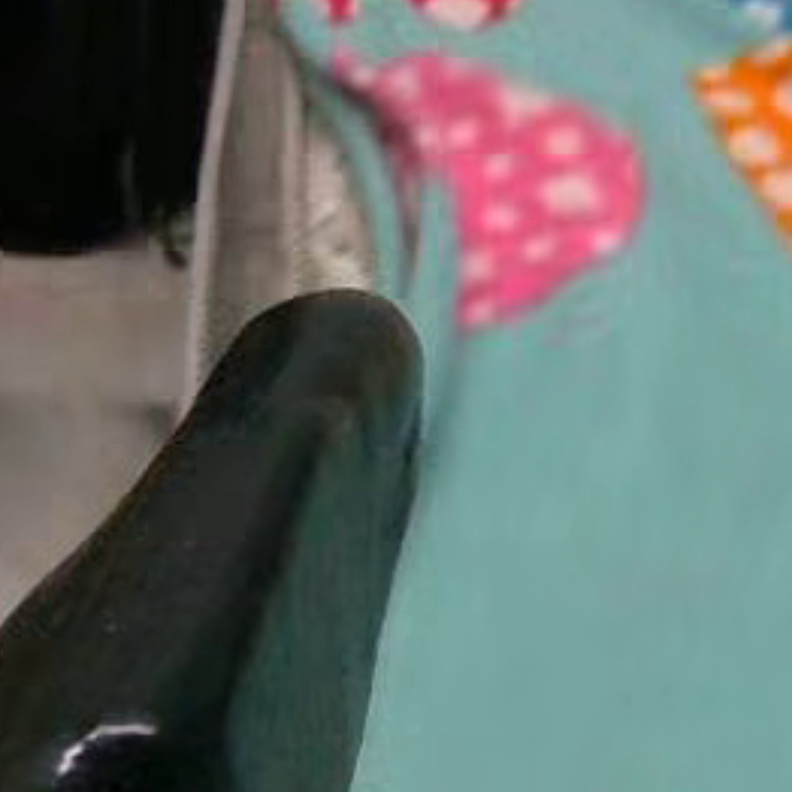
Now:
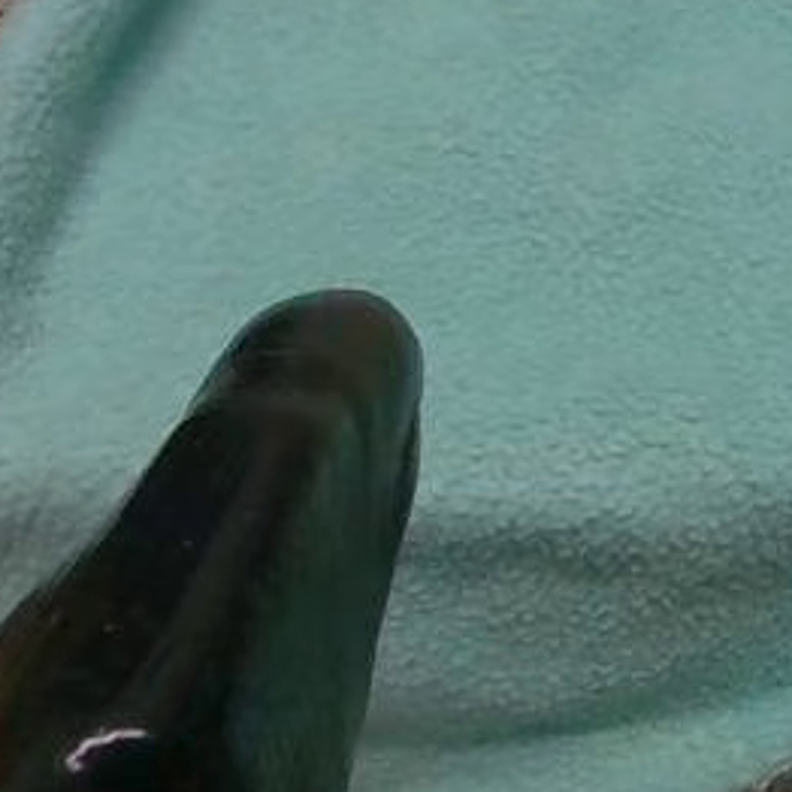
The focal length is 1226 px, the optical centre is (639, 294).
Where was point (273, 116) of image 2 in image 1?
[518, 556]
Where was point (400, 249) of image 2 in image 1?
[631, 661]
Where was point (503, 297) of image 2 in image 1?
[714, 698]
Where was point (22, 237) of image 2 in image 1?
hidden
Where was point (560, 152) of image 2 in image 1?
[736, 577]
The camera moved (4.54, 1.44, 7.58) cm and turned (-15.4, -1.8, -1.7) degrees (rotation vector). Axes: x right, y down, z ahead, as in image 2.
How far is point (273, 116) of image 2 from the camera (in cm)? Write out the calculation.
In image 1: (518, 556)
Lens distortion: small
With the camera's turn undone = (518, 556) rotated by (15.4, 1.8, 1.7) degrees = (556, 219)
Parallax in x = 556 - 273 = 283 px
Pixels from centre = 556 - 639 = -83 px
Depth = (focal length * move right - pixels from centre * move ahead) / parallax = (1226 * 4.54 - (-83) * 7.58) / 283 = (5566.04 - (-629.14)) / 283 = 6195.18 / 283 = 21.9 cm
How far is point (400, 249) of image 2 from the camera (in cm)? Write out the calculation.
In image 1: (631, 661)
Lens distortion: small
With the camera's turn undone = (631, 661) rotated by (15.4, 1.8, 1.7) degrees = (664, 321)
Parallax in x = 664 - 400 = 264 px
Pixels from centre = 664 - 639 = 25 px
Depth = (focal length * move right - pixels from centre * move ahead) / parallax = (1226 * 4.54 - 25 * 7.58) / 264 = (5566.04 - 189.5) / 264 = 5376.54 / 264 = 20.4 cm
